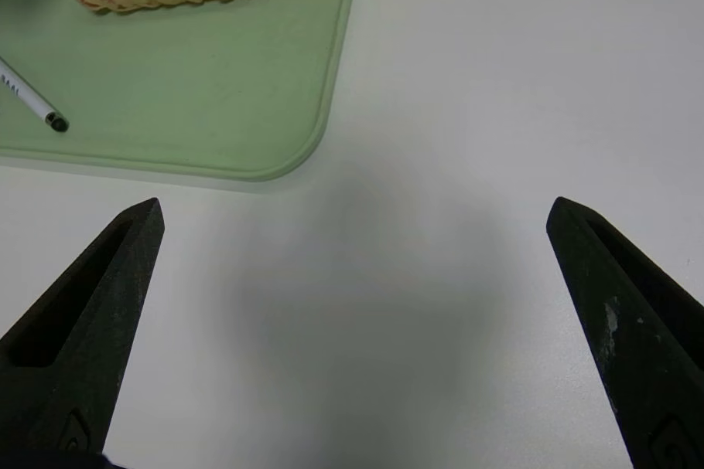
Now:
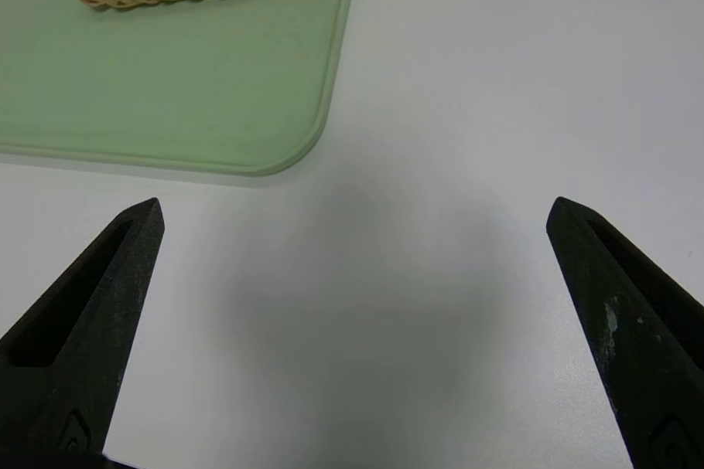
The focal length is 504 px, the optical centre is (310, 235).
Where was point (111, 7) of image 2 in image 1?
[112, 11]
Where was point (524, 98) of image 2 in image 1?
[523, 102]
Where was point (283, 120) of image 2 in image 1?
[284, 124]
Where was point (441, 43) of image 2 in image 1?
[441, 47]
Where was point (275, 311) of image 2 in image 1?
[276, 314]
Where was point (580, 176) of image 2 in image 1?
[579, 180]
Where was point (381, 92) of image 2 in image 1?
[382, 95]
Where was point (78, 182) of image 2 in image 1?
[80, 185]
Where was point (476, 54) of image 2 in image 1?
[475, 58]
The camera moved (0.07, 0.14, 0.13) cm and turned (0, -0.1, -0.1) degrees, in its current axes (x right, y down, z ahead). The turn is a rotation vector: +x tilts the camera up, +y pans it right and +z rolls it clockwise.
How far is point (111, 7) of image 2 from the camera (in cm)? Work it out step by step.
In image 1: (112, 11)
Lens distortion: small
Corrected for the turn = (112, 11) rotated by (0, 0.1, 0.1) degrees = (113, 11)
Shift in y = 11 - 7 = 4 px, too small to triangulate
Depth ≈ 30.1 cm
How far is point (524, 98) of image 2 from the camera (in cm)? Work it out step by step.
In image 1: (523, 102)
Lens distortion: small
Corrected for the turn = (523, 102) rotated by (0, 0.1, 0.1) degrees = (524, 102)
Shift in y = 102 - 98 = 4 px, too small to triangulate
Depth ≈ 22.2 cm
